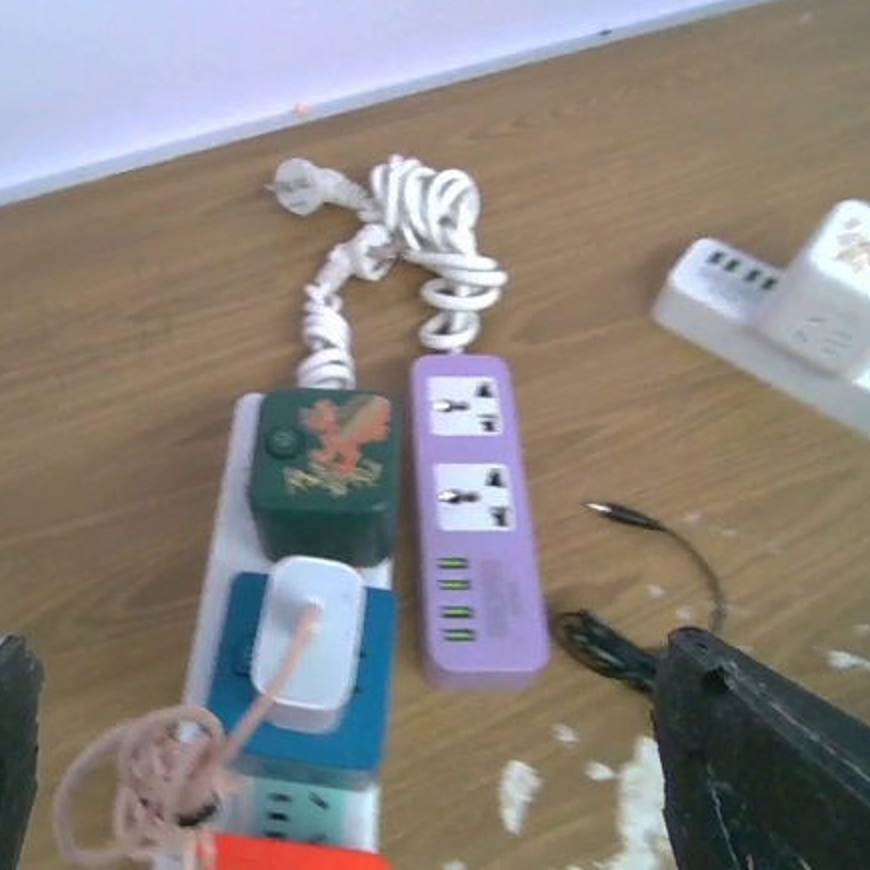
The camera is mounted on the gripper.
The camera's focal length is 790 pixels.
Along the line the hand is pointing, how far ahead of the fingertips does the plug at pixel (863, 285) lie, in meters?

0.266 m

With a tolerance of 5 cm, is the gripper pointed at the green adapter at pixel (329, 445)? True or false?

false

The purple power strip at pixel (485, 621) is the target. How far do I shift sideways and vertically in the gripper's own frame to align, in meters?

right 0.060 m / down 0.151 m

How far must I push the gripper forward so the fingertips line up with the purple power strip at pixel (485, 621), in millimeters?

182 mm

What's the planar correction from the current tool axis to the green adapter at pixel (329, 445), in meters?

left 0.004 m / down 0.075 m

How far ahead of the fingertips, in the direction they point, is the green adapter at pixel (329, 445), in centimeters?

19.5 cm

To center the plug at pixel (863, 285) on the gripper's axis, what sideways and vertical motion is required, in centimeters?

right 23.6 cm / down 3.3 cm

